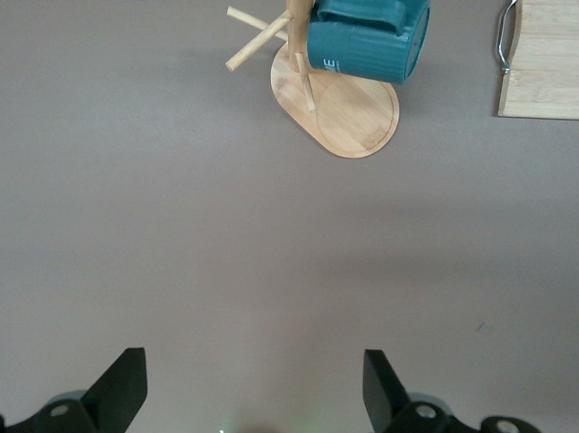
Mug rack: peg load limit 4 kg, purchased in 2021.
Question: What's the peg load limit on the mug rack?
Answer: The peg load limit is 4 kg.

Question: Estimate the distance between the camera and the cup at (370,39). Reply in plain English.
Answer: Along the camera's viewing axis, the cup at (370,39) is 0.327 meters out.

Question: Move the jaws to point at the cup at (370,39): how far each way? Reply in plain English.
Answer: Lining the jaws up with the cup at (370,39) requires a translation of 0.093 meters to the right and 0.219 meters up.

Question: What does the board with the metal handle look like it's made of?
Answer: Light-coloured wood

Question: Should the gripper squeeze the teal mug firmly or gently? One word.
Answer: Gently

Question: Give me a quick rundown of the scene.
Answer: A teal mug hangs on a wooden rack with a rounded base, near the top of a plain grey surface. Part of a wooden board with a metal handle shows in the top right corner. Two black gripper fingers reach in from the bottom, with nothing between them.

